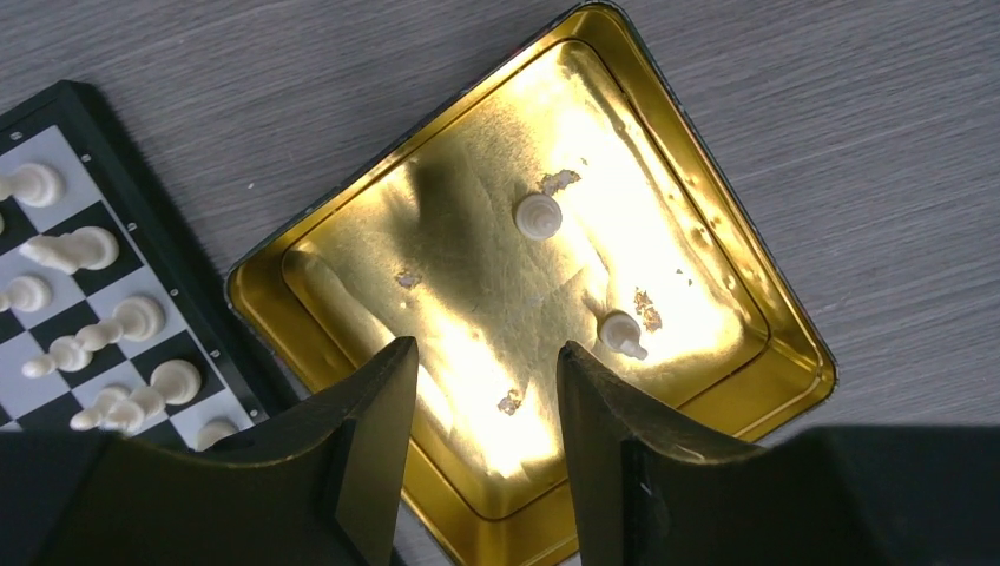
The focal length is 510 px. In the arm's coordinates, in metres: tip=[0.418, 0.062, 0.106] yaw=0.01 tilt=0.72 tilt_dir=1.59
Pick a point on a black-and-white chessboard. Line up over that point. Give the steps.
Black-and-white chessboard: pixel (53, 132)
Spot straight below the gripper: (487, 300)
Offset right in the image ≈ -0.176 m
Offset up in the image ≈ 0.073 m
Image right, in the arm's axes = (cos(yaw), sin(yaw)) = (cos(0.01), sin(0.01)) = (1.000, 0.010)
Image up, in the arm's axes = (-sin(yaw), cos(yaw)) = (-0.010, 1.000)
Move = offset right × image right + offset up × image up = -0.176 × (1.000, 0.010) + 0.073 × (-0.010, 1.000) = (-0.177, 0.071) m
Target = tip + move = (0.418, 0.062) + (-0.177, 0.071) = (0.241, 0.133) m
Length of the move = √((-0.177)² + 0.071²) = 0.191 m
Lined up before moving (within 0.02 m)? 0.191 ≥ 0.02, so no
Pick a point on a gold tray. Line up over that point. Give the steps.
Gold tray: pixel (405, 260)
Spot straight below the gripper: (487, 300)
Offset right in the image ≈ -0.038 m
Offset up in the image ≈ 0.019 m
Image right, in the arm's axes = (cos(yaw), sin(yaw)) = (cos(0.01), sin(0.01)) = (1.000, 0.010)
Image up, in the arm's axes = (-sin(yaw), cos(yaw)) = (-0.010, 1.000)
Move = offset right × image right + offset up × image up = -0.038 × (1.000, 0.010) + 0.019 × (-0.010, 1.000) = (-0.038, 0.019) m
Target = tip + move = (0.418, 0.062) + (-0.038, 0.019) = (0.380, 0.081) m
Length of the move = √((-0.038)² + 0.019²) = 0.042 m
Lined up before moving (within 0.02 m)? 0.042 ≥ 0.02, so no
